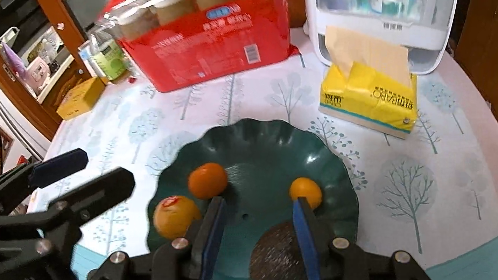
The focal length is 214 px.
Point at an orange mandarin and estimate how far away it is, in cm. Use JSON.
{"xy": [208, 180], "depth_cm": 22.6}
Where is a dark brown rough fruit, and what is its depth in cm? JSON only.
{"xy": [279, 256], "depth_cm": 15.4}
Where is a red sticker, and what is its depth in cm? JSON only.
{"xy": [171, 201], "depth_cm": 20.4}
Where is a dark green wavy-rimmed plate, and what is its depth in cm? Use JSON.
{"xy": [258, 134], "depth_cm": 27.3}
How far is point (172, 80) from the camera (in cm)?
36.8
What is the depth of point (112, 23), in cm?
24.5
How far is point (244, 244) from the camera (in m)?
0.213
